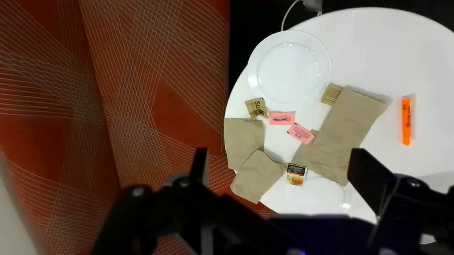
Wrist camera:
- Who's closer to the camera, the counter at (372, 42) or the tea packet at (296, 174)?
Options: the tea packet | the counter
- the counter
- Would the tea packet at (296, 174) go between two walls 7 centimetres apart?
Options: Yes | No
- Yes
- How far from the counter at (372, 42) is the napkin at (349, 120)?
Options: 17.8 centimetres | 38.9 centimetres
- 17.8 centimetres
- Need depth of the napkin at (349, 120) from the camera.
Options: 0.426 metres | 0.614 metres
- 0.614 metres
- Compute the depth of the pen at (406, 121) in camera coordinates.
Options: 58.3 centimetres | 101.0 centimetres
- 58.3 centimetres
